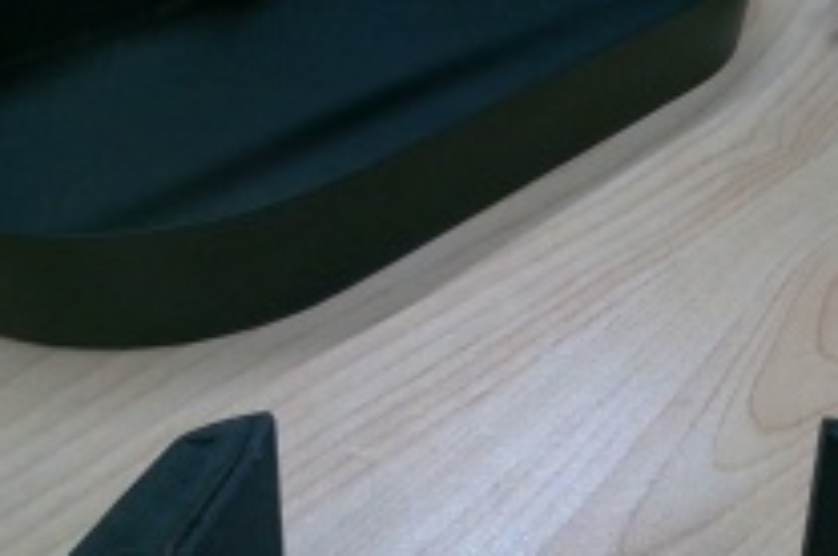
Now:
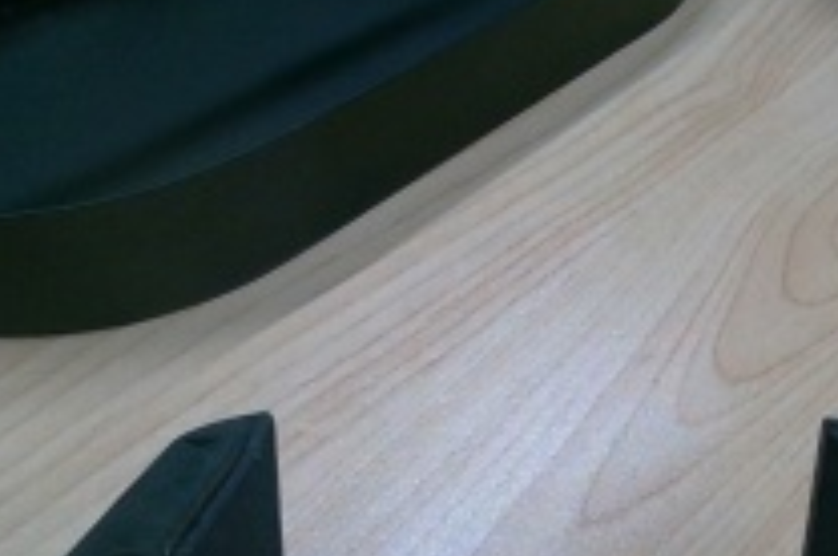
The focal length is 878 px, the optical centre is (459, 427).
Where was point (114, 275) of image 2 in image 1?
[183, 296]
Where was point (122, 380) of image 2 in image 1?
[184, 396]
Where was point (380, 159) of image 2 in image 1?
[437, 198]
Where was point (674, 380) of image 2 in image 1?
[711, 426]
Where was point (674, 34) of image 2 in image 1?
[720, 92]
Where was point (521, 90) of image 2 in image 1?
[572, 139]
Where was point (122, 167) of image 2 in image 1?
[189, 191]
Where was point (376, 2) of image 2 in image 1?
[435, 46]
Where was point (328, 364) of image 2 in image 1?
[380, 392]
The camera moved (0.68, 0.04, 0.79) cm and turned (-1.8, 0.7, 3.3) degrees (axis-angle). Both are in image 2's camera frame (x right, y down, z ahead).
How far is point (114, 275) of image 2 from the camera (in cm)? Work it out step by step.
Same point in image 1: (183, 296)
Lens distortion: small
Without the rotation = (183, 296) rotated by (1.8, -0.7, -3.3) degrees = (162, 284)
Disparity in x = 162 - 114 = 48 px
Pixels from centre = 162 - 459 = -297 px
Depth = (focal length * move right - pixels from centre * move ahead) / disparity = (878 * 0.68 - (-297) * 0.79) / 48 = (597.04 - (-234.63)) / 48 = 831.67 / 48 = 17.3 cm
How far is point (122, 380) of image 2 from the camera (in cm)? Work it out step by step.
Same point in image 1: (184, 396)
Lens distortion: small
Without the rotation = (184, 396) rotated by (1.8, -0.7, -3.3) degrees = (170, 384)
Disparity in x = 170 - 122 = 48 px
Pixels from centre = 170 - 459 = -289 px
Depth = (focal length * move right - pixels from centre * move ahead) / disparity = (878 * 0.68 - (-289) * 0.79) / 48 = (597.04 - (-228.31)) / 48 = 825.35 / 48 = 17.2 cm
